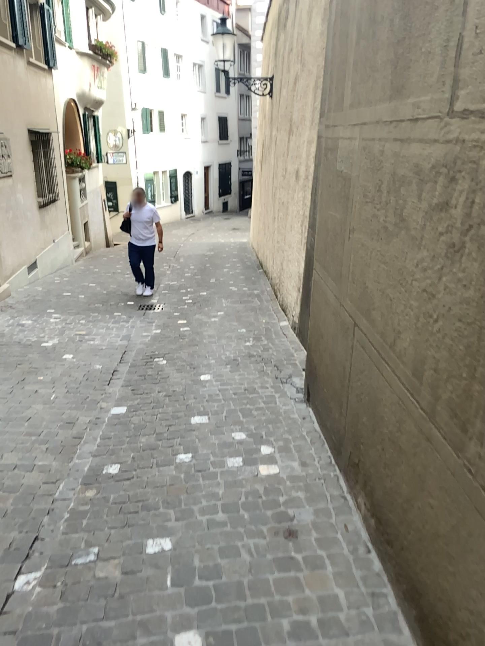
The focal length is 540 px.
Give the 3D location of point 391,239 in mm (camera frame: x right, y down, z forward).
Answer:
(574, -292, 2051)

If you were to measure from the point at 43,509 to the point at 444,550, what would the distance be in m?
1.87

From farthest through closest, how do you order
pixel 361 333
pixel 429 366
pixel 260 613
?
pixel 361 333 → pixel 260 613 → pixel 429 366

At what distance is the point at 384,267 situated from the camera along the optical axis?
2150 mm

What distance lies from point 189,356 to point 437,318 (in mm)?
3430

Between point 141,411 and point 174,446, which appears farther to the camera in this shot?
point 141,411

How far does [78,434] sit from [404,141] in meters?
2.56

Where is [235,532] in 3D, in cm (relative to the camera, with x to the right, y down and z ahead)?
(-3, 95, 236)

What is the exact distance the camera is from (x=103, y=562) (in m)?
2.20

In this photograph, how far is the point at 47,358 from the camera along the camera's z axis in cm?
486

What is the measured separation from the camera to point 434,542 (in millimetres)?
1623

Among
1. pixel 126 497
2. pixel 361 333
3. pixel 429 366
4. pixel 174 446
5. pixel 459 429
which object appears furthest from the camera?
pixel 174 446

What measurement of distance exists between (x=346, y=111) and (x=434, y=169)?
4.31ft

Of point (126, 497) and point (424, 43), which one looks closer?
point (424, 43)

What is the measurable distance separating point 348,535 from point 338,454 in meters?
0.66

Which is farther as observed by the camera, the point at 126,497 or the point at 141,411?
the point at 141,411

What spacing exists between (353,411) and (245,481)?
674 millimetres

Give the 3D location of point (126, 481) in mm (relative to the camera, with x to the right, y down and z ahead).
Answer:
(-603, 871, 2809)

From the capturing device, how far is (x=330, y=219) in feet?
10.3

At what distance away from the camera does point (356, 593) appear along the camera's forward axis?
1990 millimetres

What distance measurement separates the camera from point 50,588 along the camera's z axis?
2.07 m

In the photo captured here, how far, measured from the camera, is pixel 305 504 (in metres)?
2.56

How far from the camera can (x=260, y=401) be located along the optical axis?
380 cm
